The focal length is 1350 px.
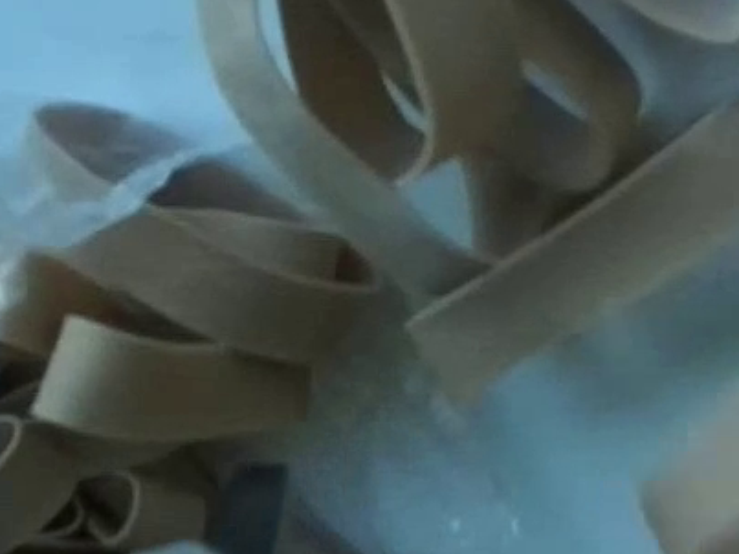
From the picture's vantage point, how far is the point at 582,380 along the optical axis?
19.0cm

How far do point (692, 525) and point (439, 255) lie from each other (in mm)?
51

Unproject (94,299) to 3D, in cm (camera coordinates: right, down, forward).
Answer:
(-3.5, 0.3, 17.4)

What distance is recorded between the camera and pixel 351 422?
210mm

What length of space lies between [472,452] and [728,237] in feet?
0.188

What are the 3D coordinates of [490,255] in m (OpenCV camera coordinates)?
(0.016, -0.003, 0.172)

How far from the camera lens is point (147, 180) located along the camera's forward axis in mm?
172

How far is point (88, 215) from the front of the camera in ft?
0.555

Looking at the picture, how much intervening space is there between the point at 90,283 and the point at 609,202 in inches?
2.61

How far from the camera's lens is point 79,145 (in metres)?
0.178

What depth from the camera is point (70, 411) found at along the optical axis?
6.51 inches

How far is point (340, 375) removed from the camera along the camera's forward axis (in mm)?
205

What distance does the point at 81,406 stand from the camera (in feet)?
0.543

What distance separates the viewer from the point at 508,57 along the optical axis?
15.4 cm

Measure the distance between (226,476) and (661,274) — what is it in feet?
0.288

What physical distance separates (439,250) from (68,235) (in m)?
0.047

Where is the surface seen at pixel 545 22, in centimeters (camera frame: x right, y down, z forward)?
(2.0, -2.9, 15.4)

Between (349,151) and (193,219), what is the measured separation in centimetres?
2.2
